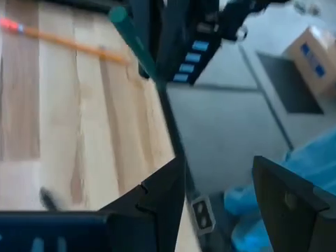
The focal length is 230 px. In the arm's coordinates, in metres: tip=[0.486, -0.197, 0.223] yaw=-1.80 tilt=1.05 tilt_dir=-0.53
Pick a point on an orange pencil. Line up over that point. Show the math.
Orange pencil: pixel (61, 42)
Going straight down, the gripper lands at: (126, 244)
Error right in the picture ≈ -0.169 m
Error up in the picture ≈ 0.299 m
Picture right, in the arm's axes = (cos(yaw), sin(yaw)) = (cos(-1.80), sin(-1.80)) = (-0.227, -0.974)
Picture up, in the arm's axes = (-sin(yaw), cos(yaw)) = (0.974, -0.227)
Move = error right * picture right + error up * picture up = -0.169 * (-0.227, -0.974) + 0.299 * (0.974, -0.227) = (0.330, 0.097) m
Goal = tip + move = (0.486, -0.197) + (0.330, 0.097) = (0.816, -0.100) m
Distance to move = sqrt(0.330^2 + 0.097^2) = 0.344 m
Lined up already (within 0.02 m)? 0.344 >= 0.02, so no
